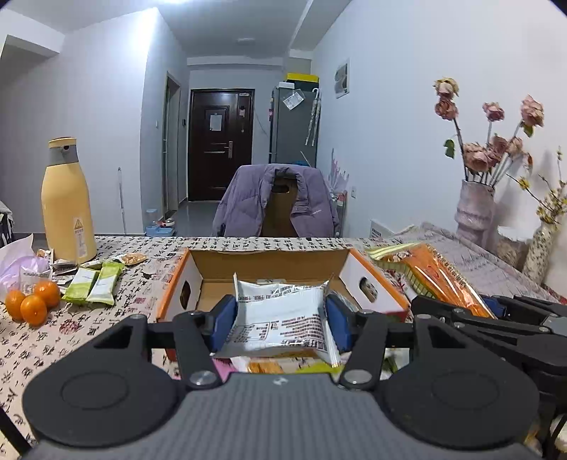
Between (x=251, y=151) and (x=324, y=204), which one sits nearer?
(x=324, y=204)

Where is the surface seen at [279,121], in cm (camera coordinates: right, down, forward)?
(-2.1, -135.6, 294.9)

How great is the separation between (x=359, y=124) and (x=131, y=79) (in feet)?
7.614

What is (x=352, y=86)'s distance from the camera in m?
1.922

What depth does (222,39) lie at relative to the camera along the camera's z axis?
307.4 cm

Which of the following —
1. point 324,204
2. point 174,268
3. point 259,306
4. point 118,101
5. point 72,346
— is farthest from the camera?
point 118,101

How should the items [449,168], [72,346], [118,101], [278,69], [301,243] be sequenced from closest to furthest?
[72,346] < [301,243] < [449,168] < [118,101] < [278,69]

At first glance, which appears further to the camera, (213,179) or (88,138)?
(213,179)

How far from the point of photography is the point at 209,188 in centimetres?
471.7

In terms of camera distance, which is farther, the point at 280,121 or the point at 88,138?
the point at 280,121

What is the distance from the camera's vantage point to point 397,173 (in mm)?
1401

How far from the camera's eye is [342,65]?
6.799 feet

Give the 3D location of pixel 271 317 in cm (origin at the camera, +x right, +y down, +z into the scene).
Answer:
(-0.5, 4.3, 13.3)

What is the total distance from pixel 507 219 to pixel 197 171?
15.430 ft

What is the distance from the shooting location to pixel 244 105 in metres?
4.369

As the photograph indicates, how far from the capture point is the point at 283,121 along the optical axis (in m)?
2.951

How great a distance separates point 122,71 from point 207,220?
7.546 ft

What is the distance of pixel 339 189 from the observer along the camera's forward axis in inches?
92.86

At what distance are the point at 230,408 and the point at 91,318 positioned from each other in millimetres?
436

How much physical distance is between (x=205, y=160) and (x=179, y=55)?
6.512ft

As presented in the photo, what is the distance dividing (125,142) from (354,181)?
2296mm

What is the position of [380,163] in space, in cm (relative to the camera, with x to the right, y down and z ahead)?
(64.4, -47.2, 160.0)

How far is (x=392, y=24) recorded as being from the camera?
118.1 cm
